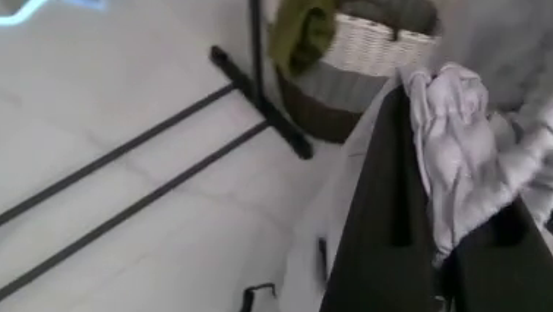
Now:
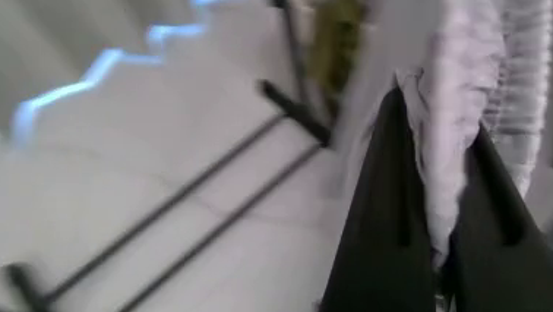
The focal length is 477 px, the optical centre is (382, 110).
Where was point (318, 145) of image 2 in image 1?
[264, 123]
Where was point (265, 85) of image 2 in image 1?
[214, 51]
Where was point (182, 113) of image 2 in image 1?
[121, 68]
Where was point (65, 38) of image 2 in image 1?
out of view
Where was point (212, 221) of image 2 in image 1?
[141, 189]
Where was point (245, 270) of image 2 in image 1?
[170, 245]
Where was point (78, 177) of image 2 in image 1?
out of view
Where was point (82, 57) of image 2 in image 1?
out of view
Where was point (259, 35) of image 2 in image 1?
out of view
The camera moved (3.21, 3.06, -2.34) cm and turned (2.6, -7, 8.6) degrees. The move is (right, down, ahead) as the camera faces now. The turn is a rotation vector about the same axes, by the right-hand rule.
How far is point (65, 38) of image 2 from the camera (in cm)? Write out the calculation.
In image 1: out of view, so can't triangulate
Depth by eye ~ 126.3 cm
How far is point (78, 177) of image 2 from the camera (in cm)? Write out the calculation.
In image 1: out of view, so can't triangulate
Depth by eye ~ 120.4 cm
